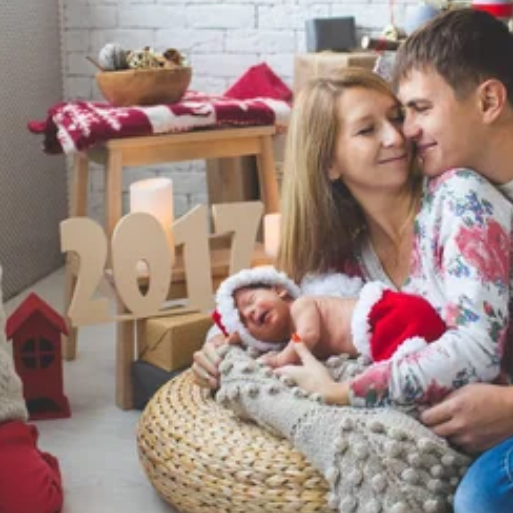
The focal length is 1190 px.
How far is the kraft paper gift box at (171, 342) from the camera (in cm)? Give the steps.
Edges: (139, 334), (208, 334)
Actual size ~ 15.0 cm
Apparent size = 208 - 139 = 69 px
Depth = focal length * actual size / apparent size = 1190 * 15.0 / 69 = 258.7 cm
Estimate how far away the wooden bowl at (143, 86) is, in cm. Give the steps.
Edges: (97, 88), (190, 83)
Actual size ~ 22.9 cm
Apparent size = sqrt((190 - 97)**2 + (88 - 83)**2) = 93 px
Depth = focal length * actual size / apparent size = 1190 * 22.9 / 93 = 293.0 cm
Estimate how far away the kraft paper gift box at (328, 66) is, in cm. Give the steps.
Edges: (292, 80), (377, 55)
Actual size ~ 25.0 cm
Apparent size = sqrt((377 - 292)**2 + (80 - 55)**2) = 89 px
Depth = focal length * actual size / apparent size = 1190 * 25.0 / 89 = 334.3 cm
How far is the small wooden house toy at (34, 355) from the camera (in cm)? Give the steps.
Edges: (34, 292), (39, 419)
Actual size ~ 27.3 cm
Apparent size = sqrt((39 - 34)**2 + (419 - 292)**2) = 127 px
Depth = focal length * actual size / apparent size = 1190 * 27.3 / 127 = 255.8 cm
